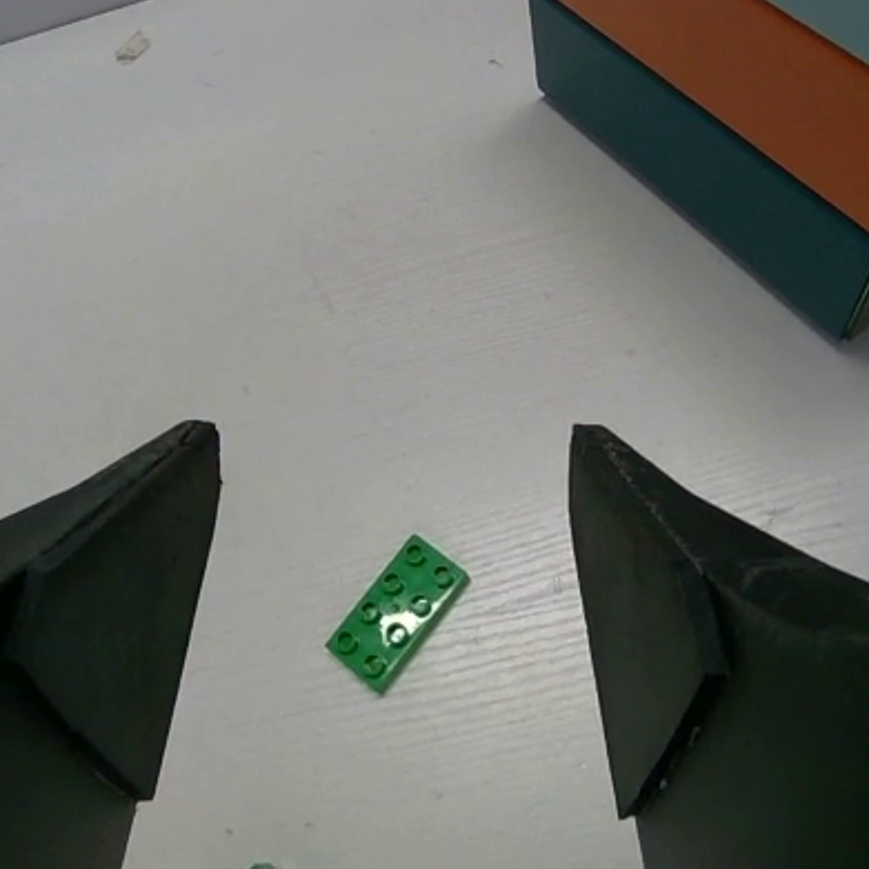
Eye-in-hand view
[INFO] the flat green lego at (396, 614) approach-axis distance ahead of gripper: 0.070 meters
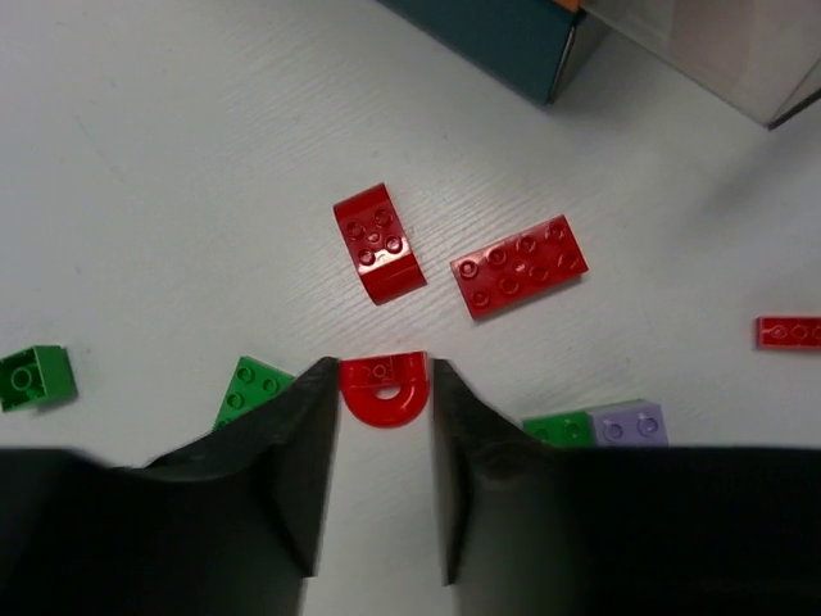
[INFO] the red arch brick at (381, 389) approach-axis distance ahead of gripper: 0.061 meters
